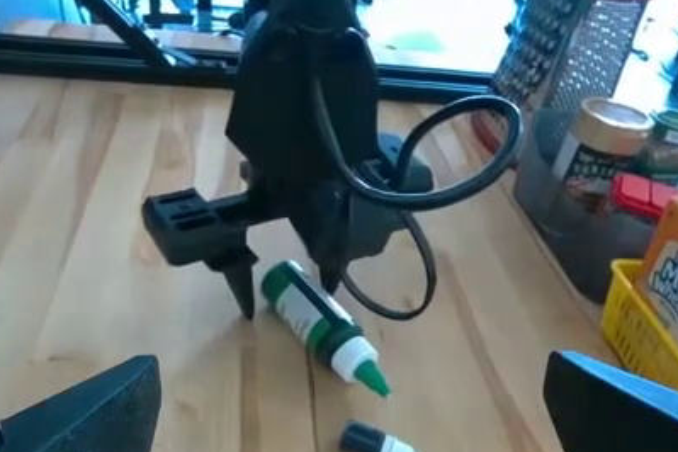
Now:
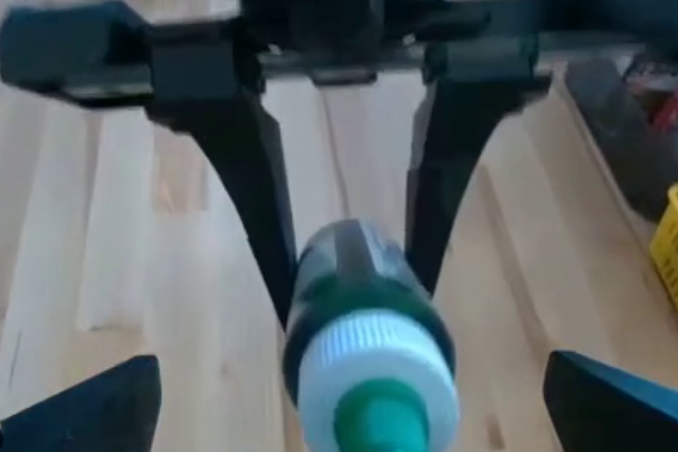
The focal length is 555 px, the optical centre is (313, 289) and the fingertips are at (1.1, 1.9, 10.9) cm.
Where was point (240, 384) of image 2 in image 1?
[198, 418]
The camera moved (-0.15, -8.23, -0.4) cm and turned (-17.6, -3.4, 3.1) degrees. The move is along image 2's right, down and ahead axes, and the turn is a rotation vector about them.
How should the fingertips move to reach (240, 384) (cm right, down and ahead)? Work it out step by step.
Match in image 1: (198, 418)
Lens distortion: small
With the camera's turn undone = (198, 418) rotated by (17.6, 3.4, -3.1) degrees = (237, 250)
Parallax in y = 250 - 384 = -134 px
Pixels from centre = 250 - 289 = -39 px
Depth = (focal length * move down - pixels from centre * move ahead) / parallax = (555 * (-8.23) - (-39) * (-0.4)) / (-134) = (-4567.65 - 15.6) / (-134) = -4583.25 / (-134) = 34.2 cm
Right of the camera = (x - centre x) * depth / focal length = (240 - 313) * 34.2 / 555 = -4.5 cm
Down from the camera = (y - centre y) * depth / focal length = (384 - 289) * 34.2 / 555 = 5.9 cm
Offset = (right, down, depth) - fingertips = (-4.5, 5.9, 34.2) - (1.1, 1.9, 10.9) = (-5.6, 4.0, 23.3) cm
Would the fingertips close on that exact spot? no
